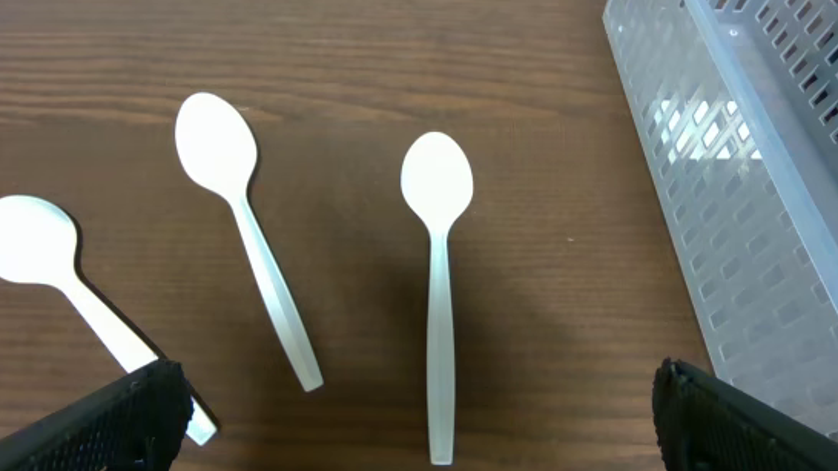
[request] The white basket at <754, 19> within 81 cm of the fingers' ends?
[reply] Yes.
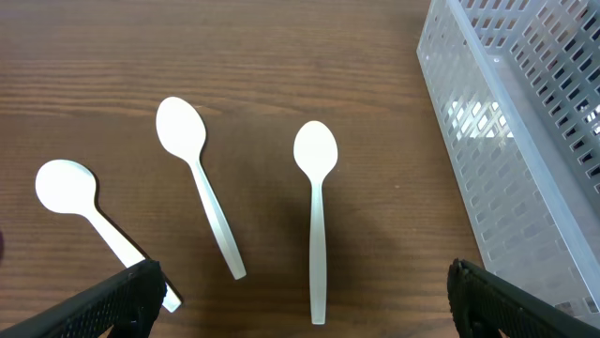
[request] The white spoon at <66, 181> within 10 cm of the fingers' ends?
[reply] No.
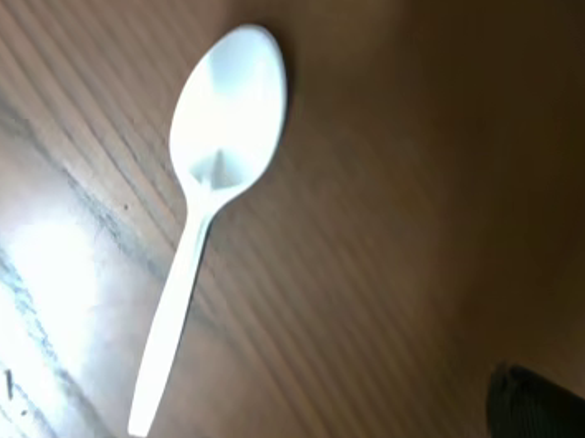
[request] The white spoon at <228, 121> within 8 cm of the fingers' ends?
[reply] No.
